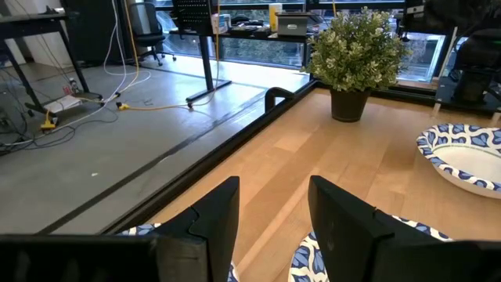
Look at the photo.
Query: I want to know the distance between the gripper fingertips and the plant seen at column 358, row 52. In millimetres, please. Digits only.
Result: 436
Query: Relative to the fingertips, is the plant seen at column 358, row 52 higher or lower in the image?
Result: higher
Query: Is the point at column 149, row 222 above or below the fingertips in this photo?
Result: below
